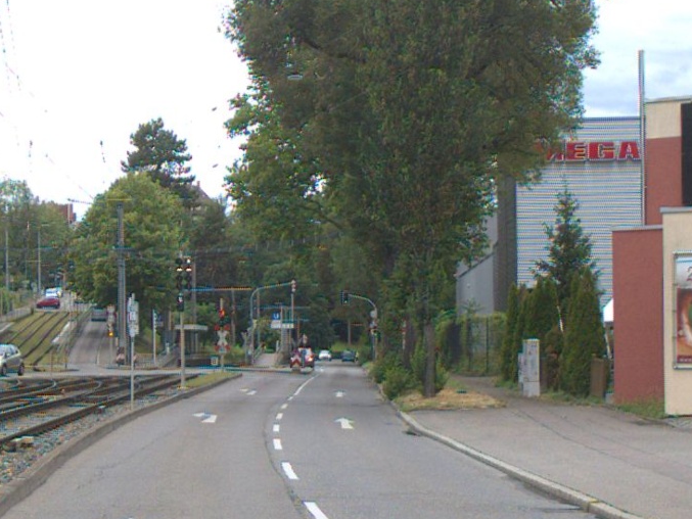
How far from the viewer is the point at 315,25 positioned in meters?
48.6

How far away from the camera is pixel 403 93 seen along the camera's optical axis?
4319 cm

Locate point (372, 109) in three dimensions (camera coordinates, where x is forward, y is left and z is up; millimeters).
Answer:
(43085, -665, 3660)

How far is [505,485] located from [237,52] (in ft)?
97.7

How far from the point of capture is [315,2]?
4753 cm

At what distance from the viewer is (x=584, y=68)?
48.7 m

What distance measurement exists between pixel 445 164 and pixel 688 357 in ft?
36.9

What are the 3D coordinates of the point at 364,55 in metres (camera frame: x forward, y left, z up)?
(44.40, -0.45, 5.14)

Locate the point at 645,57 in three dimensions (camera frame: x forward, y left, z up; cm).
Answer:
(4133, -720, 463)

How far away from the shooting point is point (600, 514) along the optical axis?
16.9 metres

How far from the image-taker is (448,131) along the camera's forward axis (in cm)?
4238

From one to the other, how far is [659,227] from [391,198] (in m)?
7.91

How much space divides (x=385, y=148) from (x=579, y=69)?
7.96 m

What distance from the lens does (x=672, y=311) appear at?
33.7 m

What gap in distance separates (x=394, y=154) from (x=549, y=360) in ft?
28.4

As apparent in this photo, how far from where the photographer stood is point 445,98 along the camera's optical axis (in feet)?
140

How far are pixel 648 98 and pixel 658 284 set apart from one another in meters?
5.06

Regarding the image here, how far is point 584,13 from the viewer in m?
47.8
